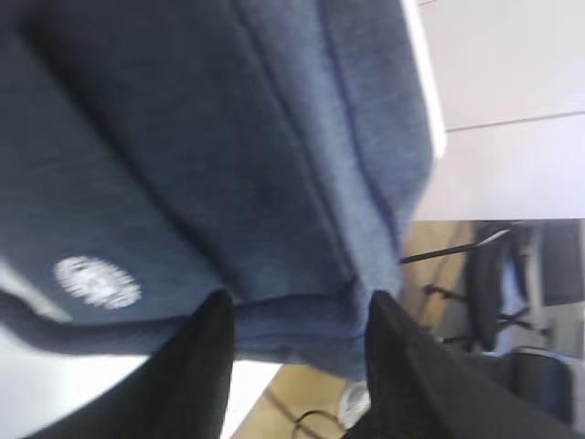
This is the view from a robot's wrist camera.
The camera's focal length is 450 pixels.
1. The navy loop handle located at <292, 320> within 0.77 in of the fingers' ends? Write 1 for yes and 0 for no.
1
